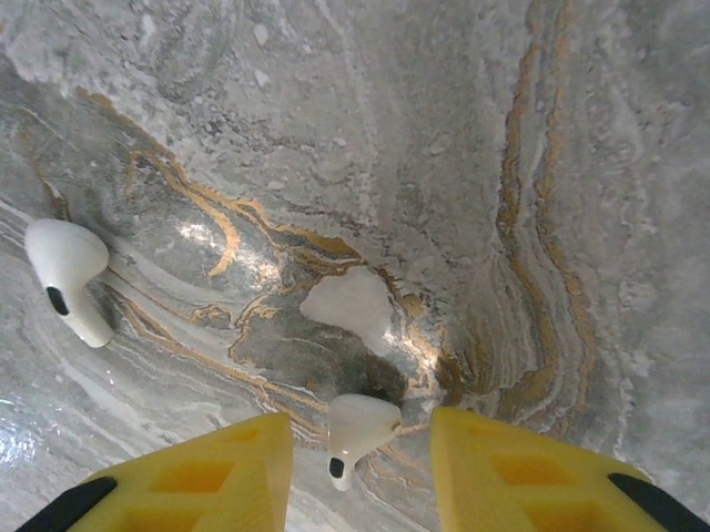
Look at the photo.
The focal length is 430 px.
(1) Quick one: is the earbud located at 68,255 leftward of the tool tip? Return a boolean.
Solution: True
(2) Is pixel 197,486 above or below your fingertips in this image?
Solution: Below.
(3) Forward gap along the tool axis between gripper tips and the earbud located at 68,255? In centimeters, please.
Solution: Approximately 1 cm.
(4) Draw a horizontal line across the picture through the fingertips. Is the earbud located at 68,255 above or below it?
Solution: Above.
